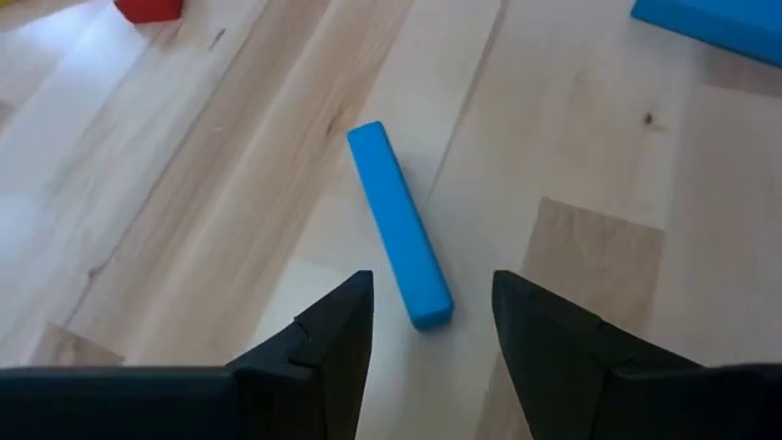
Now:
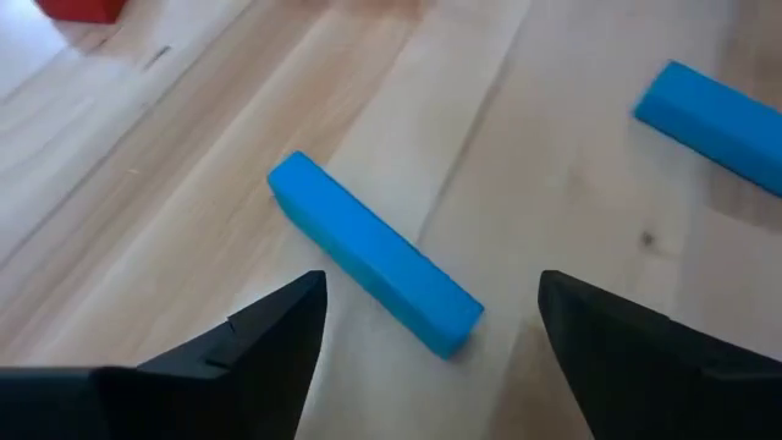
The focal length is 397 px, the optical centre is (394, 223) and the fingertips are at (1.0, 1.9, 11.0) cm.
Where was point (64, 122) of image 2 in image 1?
[160, 101]
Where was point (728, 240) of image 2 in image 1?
[724, 109]
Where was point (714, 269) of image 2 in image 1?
[709, 135]
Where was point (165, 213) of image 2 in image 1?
[248, 155]
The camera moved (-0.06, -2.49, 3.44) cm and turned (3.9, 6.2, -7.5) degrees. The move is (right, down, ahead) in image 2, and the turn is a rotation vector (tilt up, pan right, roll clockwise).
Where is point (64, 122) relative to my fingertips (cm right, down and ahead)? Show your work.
Same point in image 1: (160, 101)
Lens distortion: small
Without the rotation = (160, 101) rotated by (-3.9, -6.2, 7.5) degrees = (122, 89)
Disparity in x = 122 − 64 = 58 px
Pixels from centre = 122 − 394 = -272 px
Depth = (focal length × move right − pixels from centre × move ahead) / disparity = (397 × (-0.06) − (-272) × 3.44) / 58 = (-23.82 − (-935.68)) / 58 = 911.86 / 58 = 15.7 cm
Right of the camera ≈ -13.3 cm
Down from the camera ≈ -4.1 cm
Offset = (right, down, depth) − fingertips = (-13.3, -4.1, 15.7) − (1.0, 1.9, 11.0) = (-14.3, -6.0, 4.7) cm
Between the fingers? no
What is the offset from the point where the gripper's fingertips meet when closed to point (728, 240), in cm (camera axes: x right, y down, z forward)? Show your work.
Same point in image 1: (724, 109)
Lens distortion: small
Without the rotation = (724, 109) rotated by (-3.9, -6.2, 7.5) degrees = (663, 182)
Disparity in x = 663 − 728 = -65 px
Pixels from centre = 663 − 394 = 269 px
Depth = (focal length × move right − pixels from centre × move ahead) / disparity = (397 × (-0.06) − 269 × 3.44) / (-65) = (-23.82 − 925.36) / (-65) = -949.18 / (-65) = 14.6 cm
Right of the camera ≈ 12.5 cm
Down from the camera ≈ 0.6 cm
Offset = (right, down, depth) − fingertips = (12.5, 0.6, 14.6) − (1.0, 1.9, 11.0) = (11.5, -1.3, 3.6) cm
Between the fingers? no
